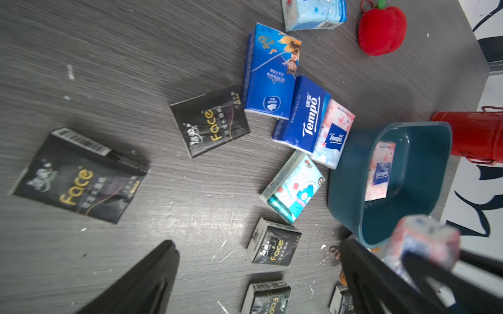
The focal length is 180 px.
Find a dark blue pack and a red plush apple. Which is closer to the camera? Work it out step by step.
Dark blue pack: at (296, 132), depth ≈ 19.5 cm
Red plush apple: at (383, 23), depth ≈ 22.7 cm
Depths: 19.5 < 22.7
Closer: dark blue pack
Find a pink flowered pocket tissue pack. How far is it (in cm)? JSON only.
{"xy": [339, 118], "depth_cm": 22.2}
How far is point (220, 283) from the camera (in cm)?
21.9
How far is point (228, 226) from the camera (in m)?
0.210
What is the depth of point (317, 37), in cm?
22.1
